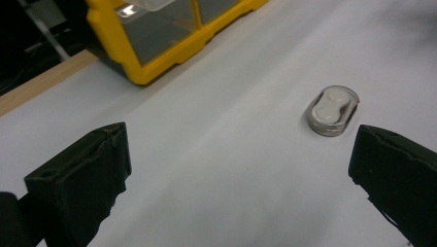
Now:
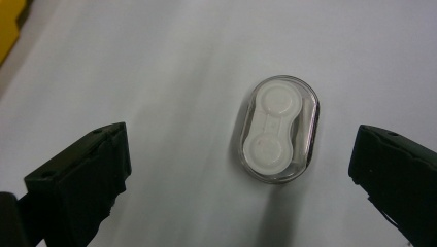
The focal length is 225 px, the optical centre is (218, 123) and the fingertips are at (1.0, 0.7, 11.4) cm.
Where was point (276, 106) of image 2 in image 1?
[335, 97]
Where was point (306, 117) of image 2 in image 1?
[349, 107]
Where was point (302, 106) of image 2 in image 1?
[349, 102]
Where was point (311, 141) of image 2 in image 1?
[348, 119]
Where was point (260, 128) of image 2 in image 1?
[324, 103]
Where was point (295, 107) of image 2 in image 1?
[345, 101]
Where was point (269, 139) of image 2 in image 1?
[327, 109]
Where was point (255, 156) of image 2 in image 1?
[318, 113]
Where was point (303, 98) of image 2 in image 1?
[351, 99]
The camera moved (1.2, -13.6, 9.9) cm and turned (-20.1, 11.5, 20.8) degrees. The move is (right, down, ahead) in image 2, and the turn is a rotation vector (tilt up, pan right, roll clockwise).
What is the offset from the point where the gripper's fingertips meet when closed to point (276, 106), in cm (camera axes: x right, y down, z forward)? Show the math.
Match in image 1: (335, 97)
Lens distortion: small
Without the rotation = (335, 97) rotated by (20.1, -11.5, -20.8) degrees = (263, -19)
Disparity in y = -19 - 106 = -125 px
Pixels from centre = -19 - 123 = -142 px
Depth = (focal length * move down - pixels from centre * move ahead) / disparity = (225 * (-13.6) - (-142) * 9.9) / (-125) = (-3060 - (-1405.8)) / (-125) = -1654.2 / (-125) = 13.2 cm
Right of the camera = (x - centre x) * depth / focal length = (276 - 218) * 13.2 / 225 = 3.4 cm
Down from the camera = (y - centre y) * depth / focal length = (106 - 123) * 13.2 / 225 = -1.0 cm
From the fingertips = (right, down, depth) - fingertips = (3.4, -1.0, 13.2) - (1.0, 0.7, 11.4) = (2.4, -1.7, 1.8) cm
Between the fingers? no
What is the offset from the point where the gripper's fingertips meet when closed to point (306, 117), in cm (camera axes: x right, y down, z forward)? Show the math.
Match in image 1: (349, 107)
Lens distortion: small
Without the rotation = (349, 107) rotated by (20.1, -11.5, -20.8) degrees = (278, -12)
Disparity in y = -12 - 117 = -129 px
Pixels from centre = -12 - 123 = -135 px
Depth = (focal length * move down - pixels from centre * move ahead) / disparity = (225 * (-13.6) - (-135) * 9.9) / (-129) = (-3060 - (-1336.5)) / (-129) = -1723.5 / (-129) = 13.4 cm
Right of the camera = (x - centre x) * depth / focal length = (306 - 218) * 13.4 / 225 = 5.2 cm
Down from the camera = (y - centre y) * depth / focal length = (117 - 123) * 13.4 / 225 = -0.4 cm
From the fingertips = (right, down, depth) - fingertips = (5.2, -0.4, 13.4) - (1.0, 0.7, 11.4) = (4.2, -1.1, 2.0) cm
Between the fingers? no
